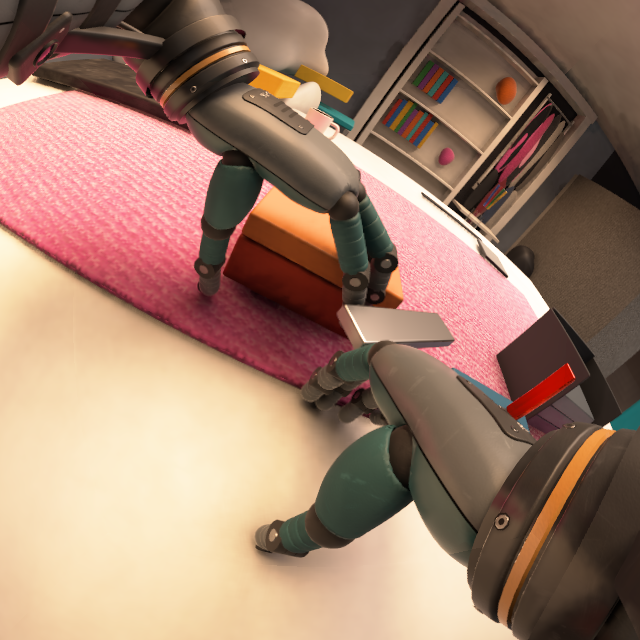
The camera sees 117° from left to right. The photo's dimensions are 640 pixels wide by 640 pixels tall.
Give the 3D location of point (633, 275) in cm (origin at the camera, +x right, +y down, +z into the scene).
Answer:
(239.7, -34.0, 153.0)

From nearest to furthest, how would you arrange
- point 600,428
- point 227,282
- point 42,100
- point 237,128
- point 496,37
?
point 600,428 → point 237,128 → point 227,282 → point 42,100 → point 496,37

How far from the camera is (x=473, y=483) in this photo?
0.206ft

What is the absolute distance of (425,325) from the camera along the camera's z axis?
22.5 cm

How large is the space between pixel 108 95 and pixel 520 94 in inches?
134.52

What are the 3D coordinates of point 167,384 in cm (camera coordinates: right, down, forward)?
(-9.4, 4.0, 17.5)

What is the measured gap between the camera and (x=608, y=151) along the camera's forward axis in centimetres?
220.9

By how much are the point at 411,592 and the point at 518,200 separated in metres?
3.561

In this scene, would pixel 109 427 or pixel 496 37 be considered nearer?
pixel 109 427

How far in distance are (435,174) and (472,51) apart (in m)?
1.373

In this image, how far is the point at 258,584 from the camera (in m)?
0.122

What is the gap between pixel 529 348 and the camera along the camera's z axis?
15.67 inches

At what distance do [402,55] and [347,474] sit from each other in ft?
10.283

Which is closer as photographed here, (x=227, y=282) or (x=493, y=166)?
(x=227, y=282)

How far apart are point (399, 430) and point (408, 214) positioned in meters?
0.742

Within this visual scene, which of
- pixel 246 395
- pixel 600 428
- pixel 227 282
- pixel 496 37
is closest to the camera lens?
pixel 600 428

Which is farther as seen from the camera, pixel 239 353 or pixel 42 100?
pixel 42 100

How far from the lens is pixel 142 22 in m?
0.091

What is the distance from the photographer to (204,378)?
0.193 m

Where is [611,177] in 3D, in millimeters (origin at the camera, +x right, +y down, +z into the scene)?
(3593, -1756, 2390)

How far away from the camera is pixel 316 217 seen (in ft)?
0.871

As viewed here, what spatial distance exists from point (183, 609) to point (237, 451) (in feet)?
0.327

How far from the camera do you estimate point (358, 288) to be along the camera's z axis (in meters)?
0.185
